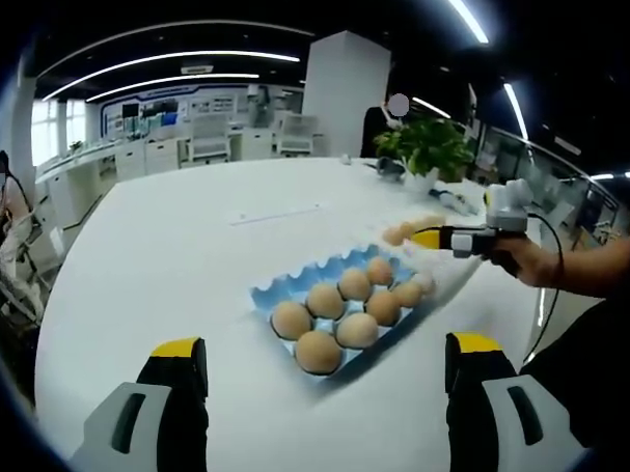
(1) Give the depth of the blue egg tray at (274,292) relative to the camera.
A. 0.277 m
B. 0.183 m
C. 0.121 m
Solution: A. 0.277 m
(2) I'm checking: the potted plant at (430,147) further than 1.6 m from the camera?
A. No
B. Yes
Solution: A. No
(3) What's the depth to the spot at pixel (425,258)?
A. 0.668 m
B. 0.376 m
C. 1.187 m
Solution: B. 0.376 m
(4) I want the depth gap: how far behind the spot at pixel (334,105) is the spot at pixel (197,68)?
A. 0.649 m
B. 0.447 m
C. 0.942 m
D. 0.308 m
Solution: C. 0.942 m
